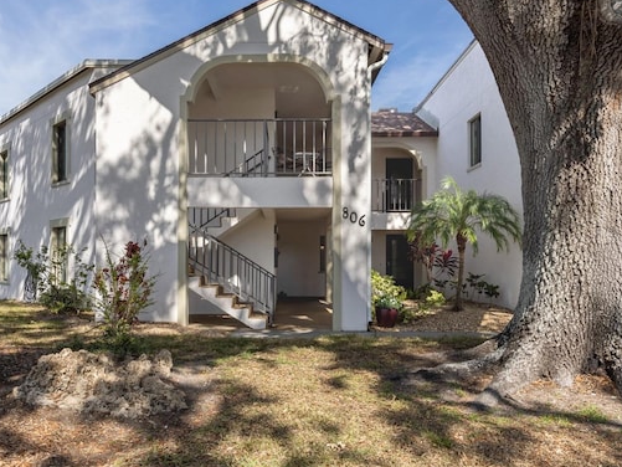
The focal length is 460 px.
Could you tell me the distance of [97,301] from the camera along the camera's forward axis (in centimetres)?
960

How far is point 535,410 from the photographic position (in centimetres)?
489

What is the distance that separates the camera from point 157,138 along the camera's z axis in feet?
32.1

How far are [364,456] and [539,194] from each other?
3666 mm

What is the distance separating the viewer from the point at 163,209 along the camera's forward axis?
384 inches

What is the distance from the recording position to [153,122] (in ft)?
32.1

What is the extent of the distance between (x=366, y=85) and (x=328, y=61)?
957 mm

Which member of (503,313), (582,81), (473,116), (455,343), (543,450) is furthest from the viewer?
(473,116)

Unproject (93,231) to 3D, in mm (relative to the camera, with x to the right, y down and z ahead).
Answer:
(-5110, -46, 10429)

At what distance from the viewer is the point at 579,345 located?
5.41m

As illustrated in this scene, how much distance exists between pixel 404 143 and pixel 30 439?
1461 centimetres

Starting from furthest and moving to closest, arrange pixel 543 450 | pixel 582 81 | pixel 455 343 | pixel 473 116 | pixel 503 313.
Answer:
pixel 473 116
pixel 503 313
pixel 455 343
pixel 582 81
pixel 543 450

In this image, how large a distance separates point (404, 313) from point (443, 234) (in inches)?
92.8

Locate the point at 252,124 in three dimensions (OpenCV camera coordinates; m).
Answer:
(-1.53, -2.83, 11.78)

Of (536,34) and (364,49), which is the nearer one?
(536,34)

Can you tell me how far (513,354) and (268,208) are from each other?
5.69m

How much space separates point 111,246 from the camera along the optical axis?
9784 mm

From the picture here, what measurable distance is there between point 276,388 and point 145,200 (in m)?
5.87

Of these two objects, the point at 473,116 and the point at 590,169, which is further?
the point at 473,116

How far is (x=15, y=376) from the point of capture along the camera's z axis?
5.46 meters

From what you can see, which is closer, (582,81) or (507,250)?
(582,81)

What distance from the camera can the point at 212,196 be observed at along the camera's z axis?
9667 millimetres

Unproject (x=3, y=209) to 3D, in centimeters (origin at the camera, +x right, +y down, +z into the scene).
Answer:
(-1042, -82, 1478)
